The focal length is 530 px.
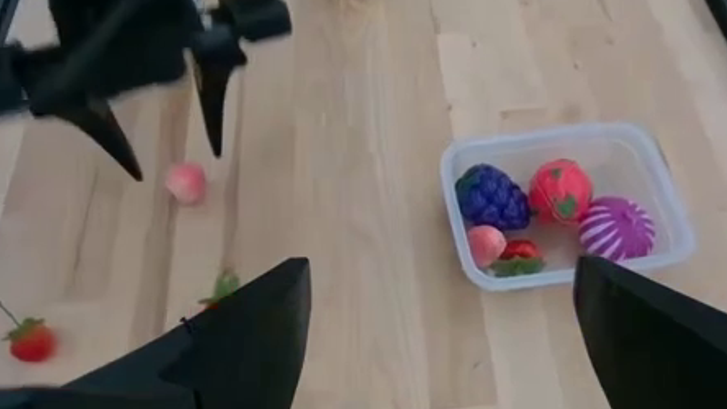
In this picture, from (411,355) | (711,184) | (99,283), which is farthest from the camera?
(711,184)

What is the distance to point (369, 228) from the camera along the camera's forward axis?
1.415 ft

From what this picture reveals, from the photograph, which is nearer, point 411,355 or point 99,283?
point 411,355

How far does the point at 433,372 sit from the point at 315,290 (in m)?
0.106

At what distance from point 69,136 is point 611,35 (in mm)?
526

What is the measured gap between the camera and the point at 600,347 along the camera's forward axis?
0.303ft

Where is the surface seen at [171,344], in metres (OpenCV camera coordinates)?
(-0.025, 0.018, 0.070)

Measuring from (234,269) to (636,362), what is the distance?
1.196ft

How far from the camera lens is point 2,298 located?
1.336ft

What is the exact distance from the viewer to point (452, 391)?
14.75 inches

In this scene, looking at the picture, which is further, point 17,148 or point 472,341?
point 17,148

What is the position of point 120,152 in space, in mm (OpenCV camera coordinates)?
(-151, -32, 336)

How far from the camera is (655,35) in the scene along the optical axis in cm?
52.5

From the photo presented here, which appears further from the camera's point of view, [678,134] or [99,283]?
[678,134]

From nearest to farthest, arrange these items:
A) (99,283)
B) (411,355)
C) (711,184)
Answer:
(411,355)
(99,283)
(711,184)

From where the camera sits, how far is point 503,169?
0.429 metres

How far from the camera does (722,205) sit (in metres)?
0.437

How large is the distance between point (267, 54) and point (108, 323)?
0.275 m

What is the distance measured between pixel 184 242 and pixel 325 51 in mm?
225

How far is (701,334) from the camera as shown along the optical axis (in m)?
0.068

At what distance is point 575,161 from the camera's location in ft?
1.406

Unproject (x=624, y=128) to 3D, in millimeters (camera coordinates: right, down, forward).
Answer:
(205, -60, 402)

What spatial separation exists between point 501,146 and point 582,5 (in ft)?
0.810
